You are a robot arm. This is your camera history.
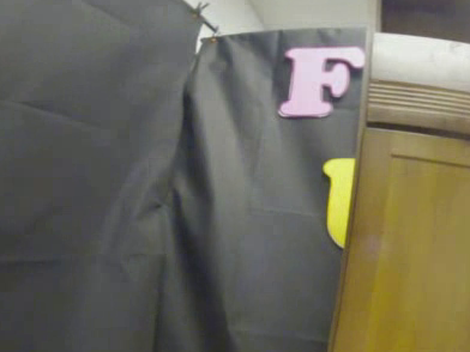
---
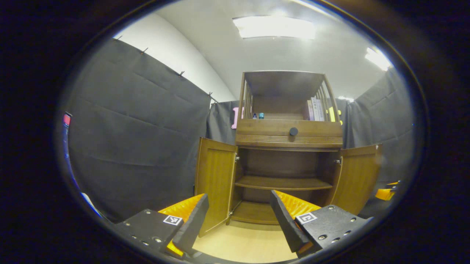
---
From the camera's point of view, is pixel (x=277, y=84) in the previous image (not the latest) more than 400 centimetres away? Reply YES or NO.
NO

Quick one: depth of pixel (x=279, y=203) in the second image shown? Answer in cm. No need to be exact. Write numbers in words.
Ten centimetres

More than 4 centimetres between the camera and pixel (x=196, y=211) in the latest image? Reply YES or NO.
YES

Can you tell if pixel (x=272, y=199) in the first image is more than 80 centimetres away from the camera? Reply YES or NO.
YES

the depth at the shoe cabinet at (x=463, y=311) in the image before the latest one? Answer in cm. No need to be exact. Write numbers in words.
Thirty-nine centimetres

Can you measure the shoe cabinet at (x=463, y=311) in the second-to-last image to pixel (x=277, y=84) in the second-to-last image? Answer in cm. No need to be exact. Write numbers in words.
One hundred forty-nine centimetres

